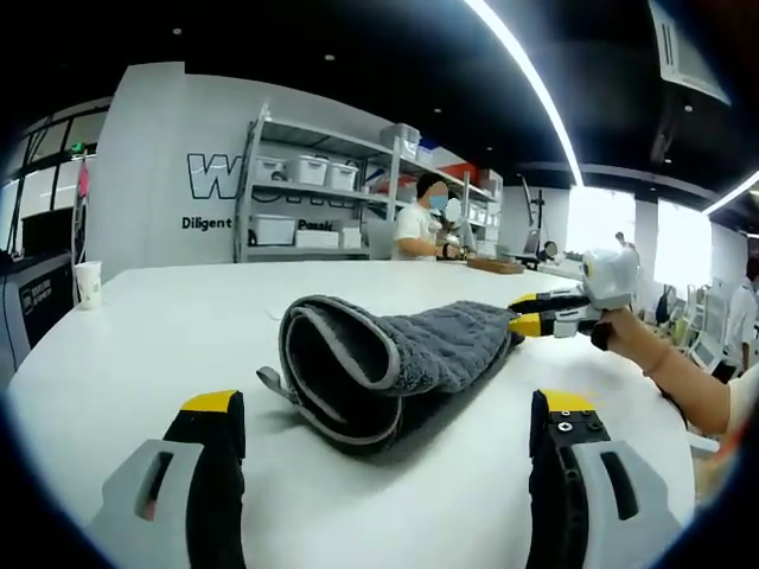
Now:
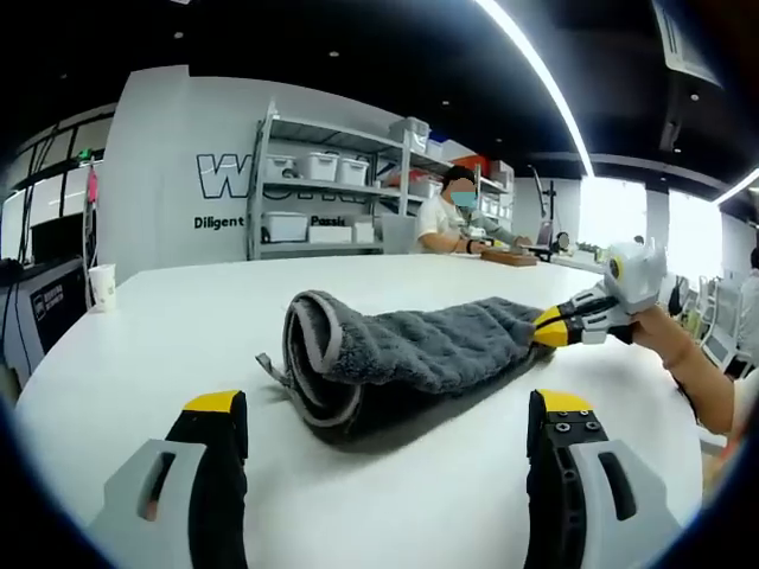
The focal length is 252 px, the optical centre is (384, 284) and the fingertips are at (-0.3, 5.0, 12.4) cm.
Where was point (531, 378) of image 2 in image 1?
[515, 377]
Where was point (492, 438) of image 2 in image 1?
[483, 437]
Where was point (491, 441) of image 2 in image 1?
[481, 441]
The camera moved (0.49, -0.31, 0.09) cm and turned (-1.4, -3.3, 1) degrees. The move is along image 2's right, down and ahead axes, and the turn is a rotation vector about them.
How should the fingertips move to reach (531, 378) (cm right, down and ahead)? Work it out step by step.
In image 1: (515, 377)
Lens distortion: too large to triangulate
Depth by eye ≈ 22.6 cm
Right of the camera ≈ 16.1 cm
Down from the camera ≈ 10.3 cm
From the fingertips = (right, down, depth) − fingertips = (16.1, 10.3, 22.6) − (-0.3, 5.0, 12.4) = (16.4, 5.3, 10.2) cm
Between the fingers? no
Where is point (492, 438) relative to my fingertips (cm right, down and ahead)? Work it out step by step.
In image 1: (483, 437)
Lens distortion: too large to triangulate
Depth by eye ≈ 15.1 cm
Right of the camera ≈ 8.2 cm
Down from the camera ≈ 11.6 cm
From the fingertips = (right, down, depth) − fingertips = (8.2, 11.6, 15.1) − (-0.3, 5.0, 12.4) = (8.5, 6.6, 2.7) cm
Between the fingers? no
